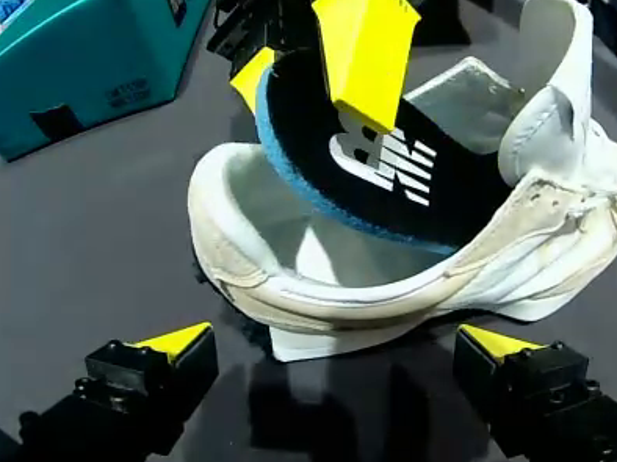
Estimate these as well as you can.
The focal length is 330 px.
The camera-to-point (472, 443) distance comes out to 14.4 cm.
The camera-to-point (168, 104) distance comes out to 29.9 cm.
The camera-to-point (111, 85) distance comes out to 26.4 cm.
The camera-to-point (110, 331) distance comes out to 20.2 cm.
